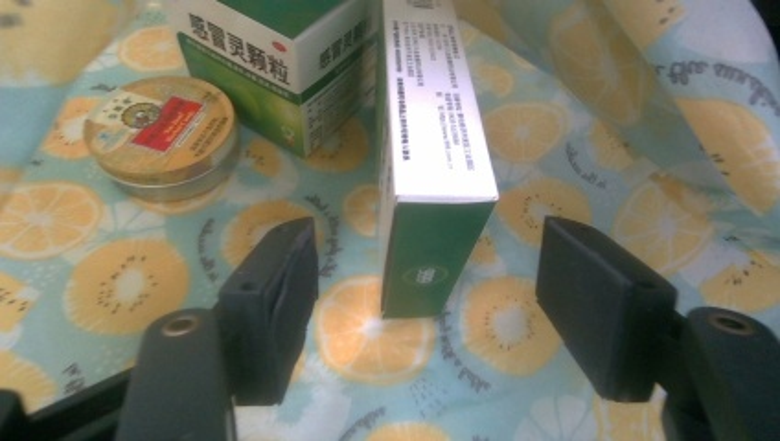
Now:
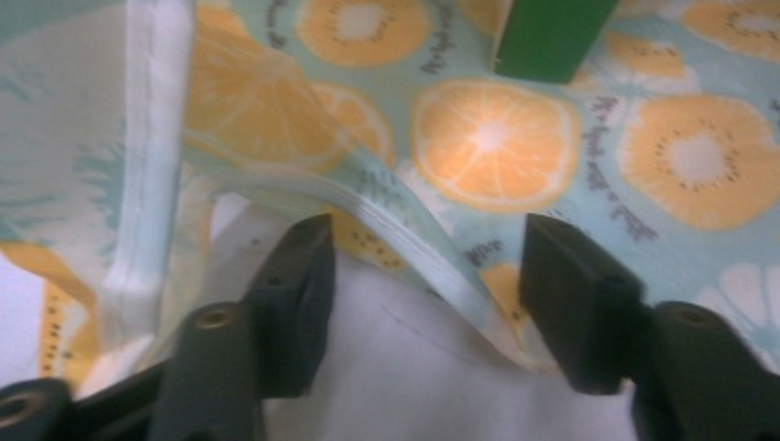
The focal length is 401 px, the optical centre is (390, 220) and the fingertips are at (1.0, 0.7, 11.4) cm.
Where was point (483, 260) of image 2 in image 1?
[373, 424]
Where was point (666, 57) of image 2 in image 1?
[485, 247]
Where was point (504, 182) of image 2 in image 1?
[385, 361]
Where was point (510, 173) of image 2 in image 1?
[389, 353]
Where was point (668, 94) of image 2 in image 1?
[486, 277]
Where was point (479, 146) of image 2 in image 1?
[365, 335]
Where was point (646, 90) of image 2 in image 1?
[473, 275]
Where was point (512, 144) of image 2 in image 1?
[388, 330]
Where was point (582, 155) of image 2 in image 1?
[437, 332]
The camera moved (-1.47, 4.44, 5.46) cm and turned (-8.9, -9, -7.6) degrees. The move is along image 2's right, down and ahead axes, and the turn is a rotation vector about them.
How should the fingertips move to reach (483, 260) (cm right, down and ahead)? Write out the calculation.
Same point in image 1: (373, 424)
Lens distortion: small
With the camera's turn undone = (373, 424) rotated by (8.9, 9, 7.6) degrees = (414, 351)
Shift in y = 351 - 260 = 91 px
Pixels from centre = 351 - 220 = 131 px
Depth = (focal length * move down - pixels from centre * move ahead) / shift = (401 * 4.44 - 131 * 5.46) / 91 = (1780.44 - 715.26) / 91 = 1065.18 / 91 = 11.7 cm
Right of the camera = (x - centre x) * depth / focal length = (483 - 390) * 11.7 / 401 = 2.7 cm
Down from the camera = (y - centre y) * depth / focal length = (260 - 220) * 11.7 / 401 = 1.2 cm
Offset = (right, down, depth) - fingertips = (2.7, 1.2, 11.7) - (1.0, 0.7, 11.4) = (1.7, 0.5, 0.3) cm
If I closed now, would that point be between the fingertips? yes
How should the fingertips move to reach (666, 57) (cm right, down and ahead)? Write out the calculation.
Same point in image 1: (485, 247)
Lens distortion: small
With the camera's turn undone = (485, 247) rotated by (8.9, 9, 7.6) degrees = (554, 202)
Shift in y = 202 - 57 = 145 px
Pixels from centre = 202 - 220 = -18 px
Depth = (focal length * move down - pixels from centre * move ahead) / shift = (401 * 4.44 - (-18) * 5.46) / 145 = (1780.44 - (-98.28)) / 145 = 1878.72 / 145 = 13.0 cm
Right of the camera ≈ 9.1 cm
Down from the camera ≈ -5.4 cm
Offset = (right, down, depth) - fingertips = (9.1, -5.4, 13.0) - (1.0, 0.7, 11.4) = (8.1, -6.1, 1.6) cm
If I closed now, would that point be between the fingertips? no
